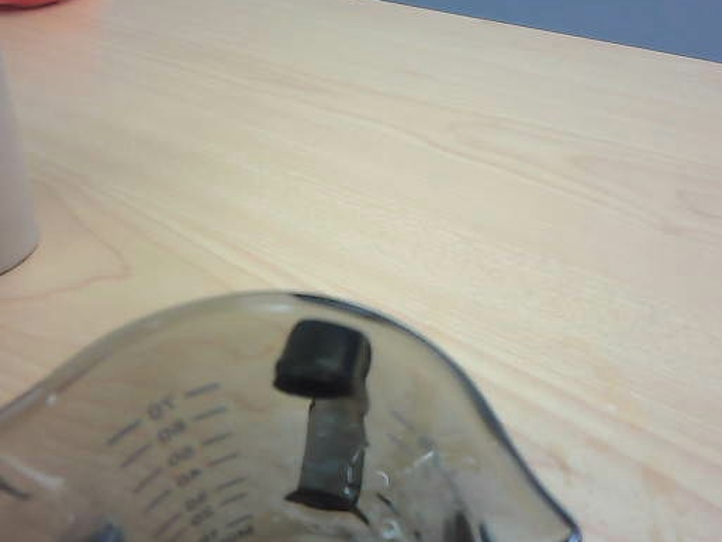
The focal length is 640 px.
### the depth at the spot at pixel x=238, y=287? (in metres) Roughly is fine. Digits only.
0.23

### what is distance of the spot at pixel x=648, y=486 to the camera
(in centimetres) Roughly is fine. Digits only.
17

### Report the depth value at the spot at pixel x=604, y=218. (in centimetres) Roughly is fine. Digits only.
28

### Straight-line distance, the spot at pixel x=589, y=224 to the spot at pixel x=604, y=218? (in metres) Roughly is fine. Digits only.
0.01

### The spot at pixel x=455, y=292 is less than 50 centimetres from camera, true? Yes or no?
Yes

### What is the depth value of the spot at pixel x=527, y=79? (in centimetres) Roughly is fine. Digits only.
41

